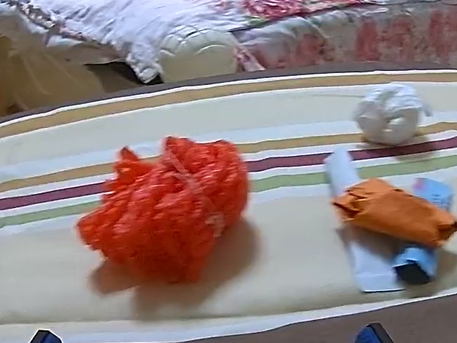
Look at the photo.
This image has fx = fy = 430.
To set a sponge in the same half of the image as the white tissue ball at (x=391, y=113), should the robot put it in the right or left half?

right

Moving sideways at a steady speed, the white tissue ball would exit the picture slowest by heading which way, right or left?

left

